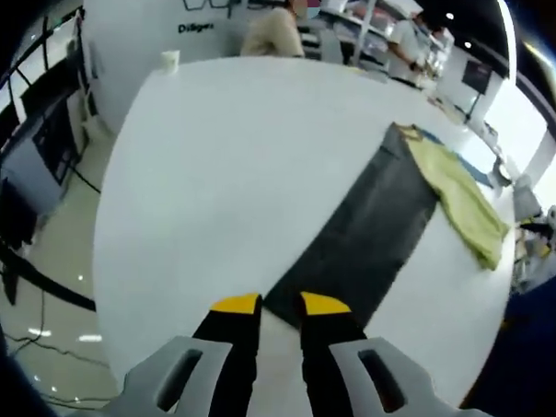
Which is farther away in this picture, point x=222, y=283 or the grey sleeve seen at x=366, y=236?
the grey sleeve seen at x=366, y=236
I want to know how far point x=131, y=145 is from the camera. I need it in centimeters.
25.2 cm
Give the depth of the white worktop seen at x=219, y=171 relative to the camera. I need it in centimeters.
23.6 cm
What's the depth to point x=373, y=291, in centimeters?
16.7 cm
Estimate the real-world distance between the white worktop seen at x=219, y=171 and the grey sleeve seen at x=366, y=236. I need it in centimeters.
19.2 cm
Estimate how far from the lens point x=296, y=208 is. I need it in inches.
8.6 in
